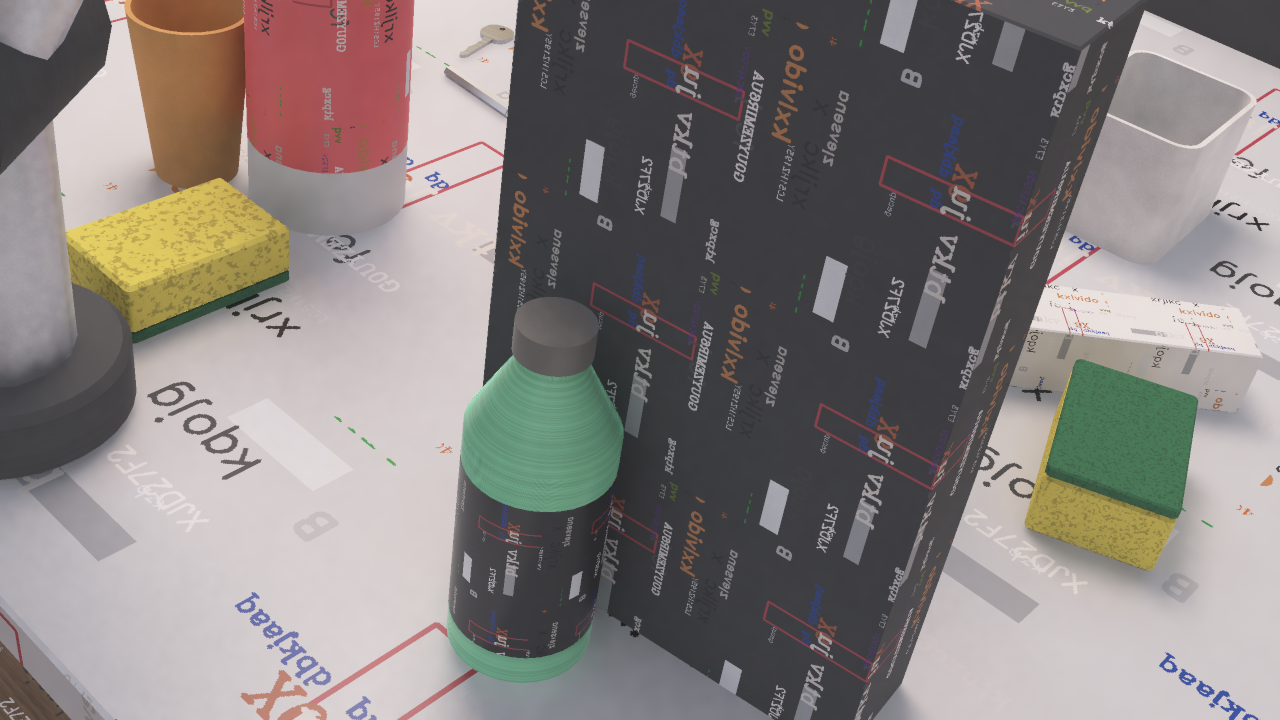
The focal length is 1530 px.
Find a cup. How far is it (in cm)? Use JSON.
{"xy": [191, 85], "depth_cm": 81.6}
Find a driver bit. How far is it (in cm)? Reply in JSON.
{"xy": [476, 90], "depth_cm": 98.6}
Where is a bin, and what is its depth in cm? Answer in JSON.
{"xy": [1151, 171], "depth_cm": 90.3}
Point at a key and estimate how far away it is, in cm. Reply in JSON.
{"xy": [489, 37], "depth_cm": 105.2}
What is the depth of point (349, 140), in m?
0.811
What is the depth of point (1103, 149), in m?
0.917
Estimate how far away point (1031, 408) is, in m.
0.805
